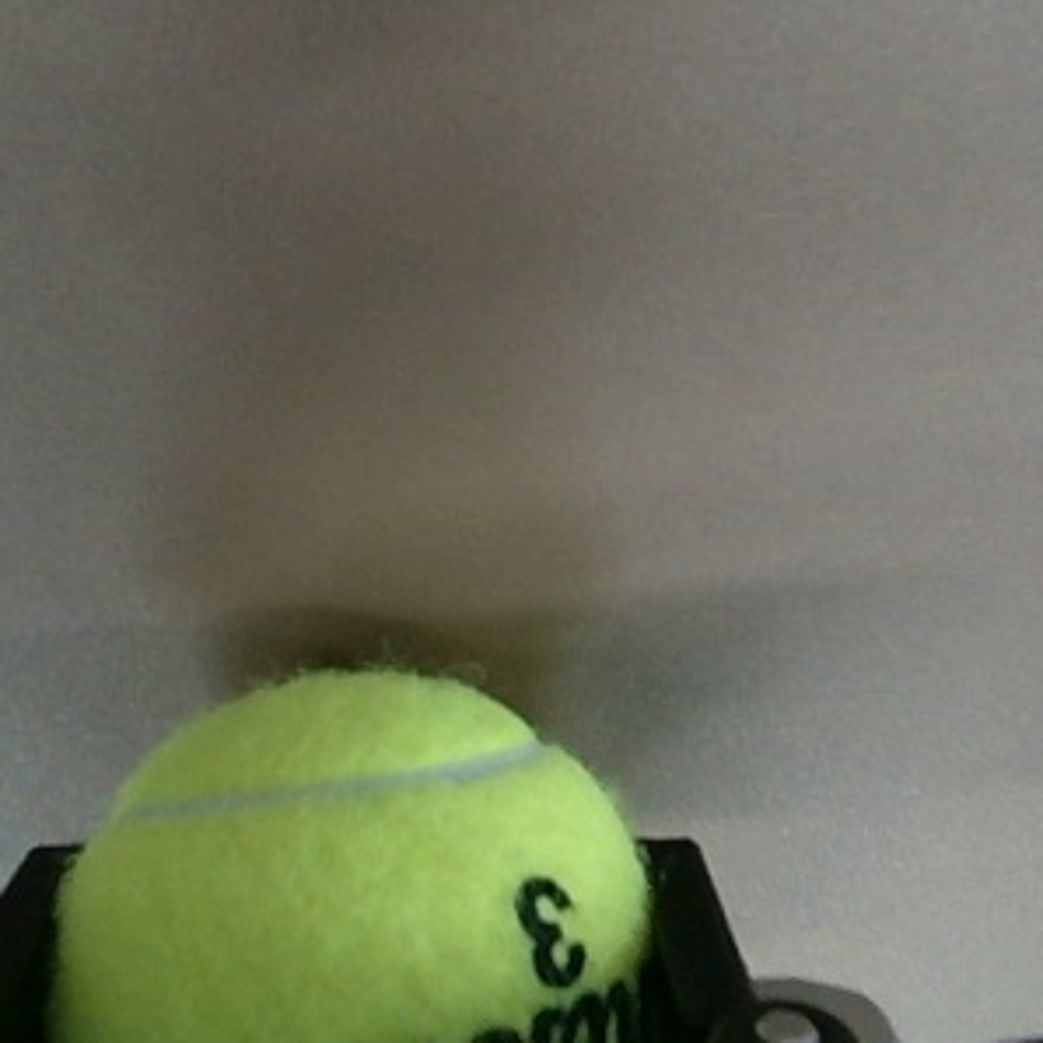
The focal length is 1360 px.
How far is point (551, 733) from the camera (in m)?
0.162
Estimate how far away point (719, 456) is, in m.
0.143
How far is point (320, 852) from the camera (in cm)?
11.4
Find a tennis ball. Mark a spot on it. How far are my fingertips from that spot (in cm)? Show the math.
Where the fingertips would meet: pixel (364, 898), depth: about 16.4 cm
Tennis ball: pixel (355, 985), depth: about 10.8 cm
Ahead = object depth - fingertip depth = 10.8 - 16.4 = -5.6 cm
Right of the fingertips: about 0.3 cm
Down from the fingertips: about -1.3 cm
Total distance = sqrt(ahead^2 + right^2 + down^2) = sqrt((-5.6)^2 + 0.3^2 + (-1.3)^2) = 5.8 cm
